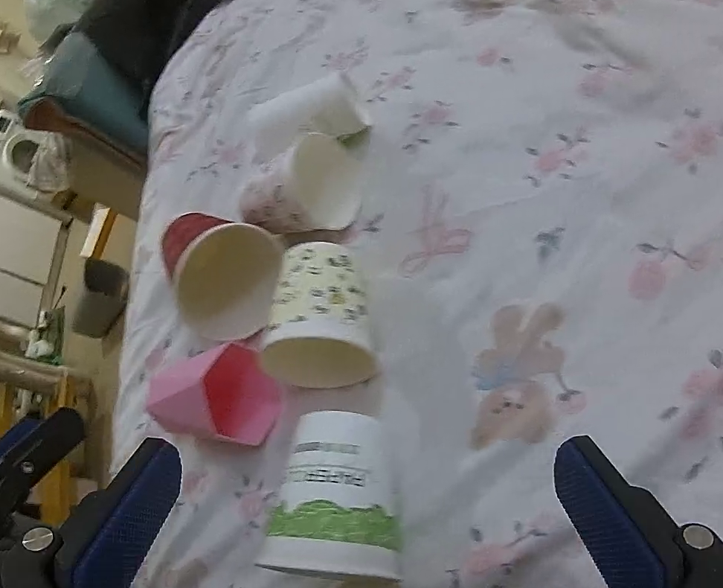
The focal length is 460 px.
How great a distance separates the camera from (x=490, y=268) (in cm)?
25.4

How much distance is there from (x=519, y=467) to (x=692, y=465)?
84 mm

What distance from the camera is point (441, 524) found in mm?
208

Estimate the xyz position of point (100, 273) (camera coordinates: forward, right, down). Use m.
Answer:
(1.421, -0.916, -0.079)

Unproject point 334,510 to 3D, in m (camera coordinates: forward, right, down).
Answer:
(0.186, -0.012, 0.095)

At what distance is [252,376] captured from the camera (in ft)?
0.999

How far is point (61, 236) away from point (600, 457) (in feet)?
9.744

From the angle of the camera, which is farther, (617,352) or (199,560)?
(199,560)

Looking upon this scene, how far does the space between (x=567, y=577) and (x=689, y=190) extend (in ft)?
0.664

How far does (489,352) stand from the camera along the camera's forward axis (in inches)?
9.26

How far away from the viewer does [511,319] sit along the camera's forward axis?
235 mm

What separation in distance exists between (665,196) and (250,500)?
315 mm

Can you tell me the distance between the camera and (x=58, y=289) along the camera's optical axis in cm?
217.4

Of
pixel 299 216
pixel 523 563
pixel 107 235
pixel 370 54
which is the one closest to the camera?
pixel 523 563

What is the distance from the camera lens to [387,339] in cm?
27.8

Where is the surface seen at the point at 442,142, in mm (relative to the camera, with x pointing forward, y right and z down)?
(309, 57, -107)

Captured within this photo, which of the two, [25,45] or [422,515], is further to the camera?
[25,45]

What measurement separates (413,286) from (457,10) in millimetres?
273

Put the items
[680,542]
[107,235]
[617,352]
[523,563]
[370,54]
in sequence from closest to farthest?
[680,542]
[523,563]
[617,352]
[370,54]
[107,235]

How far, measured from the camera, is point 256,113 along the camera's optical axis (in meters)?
0.340

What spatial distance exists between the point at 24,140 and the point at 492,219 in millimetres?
3076

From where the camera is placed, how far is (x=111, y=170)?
0.873 meters

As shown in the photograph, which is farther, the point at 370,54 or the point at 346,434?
the point at 370,54
